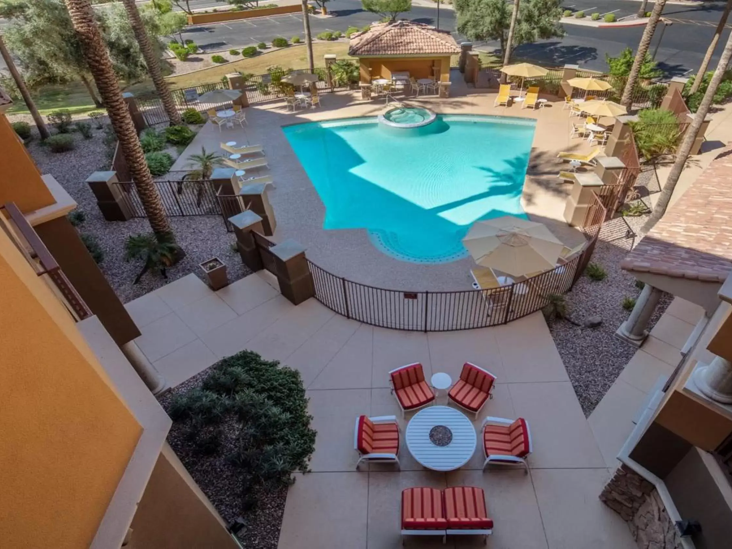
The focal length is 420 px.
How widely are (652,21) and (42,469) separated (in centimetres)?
2709

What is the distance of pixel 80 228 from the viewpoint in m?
16.1

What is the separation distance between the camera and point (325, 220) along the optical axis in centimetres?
1734

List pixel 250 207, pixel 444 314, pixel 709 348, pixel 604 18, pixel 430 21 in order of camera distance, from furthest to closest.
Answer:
1. pixel 430 21
2. pixel 604 18
3. pixel 250 207
4. pixel 444 314
5. pixel 709 348

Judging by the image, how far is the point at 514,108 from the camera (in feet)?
83.2

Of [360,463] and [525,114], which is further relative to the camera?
[525,114]

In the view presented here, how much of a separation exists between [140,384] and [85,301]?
185 inches

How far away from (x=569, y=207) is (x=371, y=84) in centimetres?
1766

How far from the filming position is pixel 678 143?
1889 centimetres

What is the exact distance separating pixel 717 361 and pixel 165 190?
18578mm

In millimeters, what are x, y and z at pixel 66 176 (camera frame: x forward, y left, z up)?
(19354, 12778, 4233)

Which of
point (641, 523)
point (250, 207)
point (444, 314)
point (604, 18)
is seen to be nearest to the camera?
point (641, 523)

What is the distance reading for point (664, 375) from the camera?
9.90m

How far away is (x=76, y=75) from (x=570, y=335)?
28240mm

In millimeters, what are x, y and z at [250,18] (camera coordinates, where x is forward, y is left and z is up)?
(53669, 14007, 31731)

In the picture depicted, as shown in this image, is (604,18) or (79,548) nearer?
(79,548)

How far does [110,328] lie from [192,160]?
13.4m

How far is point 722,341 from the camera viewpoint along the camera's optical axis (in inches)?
188

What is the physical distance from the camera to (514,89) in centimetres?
2764

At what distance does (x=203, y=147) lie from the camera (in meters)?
22.0

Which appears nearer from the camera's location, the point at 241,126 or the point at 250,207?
the point at 250,207

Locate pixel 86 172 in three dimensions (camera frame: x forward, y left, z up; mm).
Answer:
(19643, 12138, 4485)

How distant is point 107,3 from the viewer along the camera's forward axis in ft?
151
